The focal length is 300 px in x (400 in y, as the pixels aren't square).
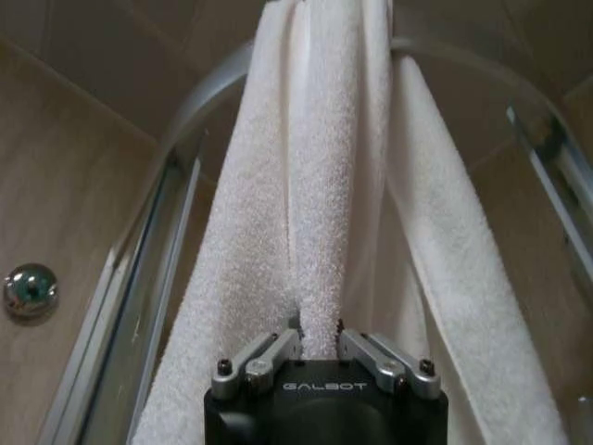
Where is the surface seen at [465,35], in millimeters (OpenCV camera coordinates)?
(228, -201, 425)

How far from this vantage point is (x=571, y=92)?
0.867 meters

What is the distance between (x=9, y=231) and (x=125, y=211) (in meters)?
0.232

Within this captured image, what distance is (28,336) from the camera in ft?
2.001

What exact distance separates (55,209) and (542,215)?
1283 millimetres

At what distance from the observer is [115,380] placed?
340 millimetres

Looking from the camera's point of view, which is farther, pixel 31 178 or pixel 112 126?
pixel 112 126

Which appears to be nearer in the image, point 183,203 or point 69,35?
point 183,203

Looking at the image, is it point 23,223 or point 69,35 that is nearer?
point 23,223

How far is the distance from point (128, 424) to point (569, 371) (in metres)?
0.893

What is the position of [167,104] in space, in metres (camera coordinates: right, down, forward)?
(-0.393, -0.266, 0.873)

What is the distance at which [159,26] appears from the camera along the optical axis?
0.755 metres

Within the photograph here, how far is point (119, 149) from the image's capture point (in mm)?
871

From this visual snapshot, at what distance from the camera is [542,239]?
0.848 metres

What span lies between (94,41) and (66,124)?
0.602 feet

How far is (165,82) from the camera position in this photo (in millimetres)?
838

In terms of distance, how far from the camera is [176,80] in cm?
83.3
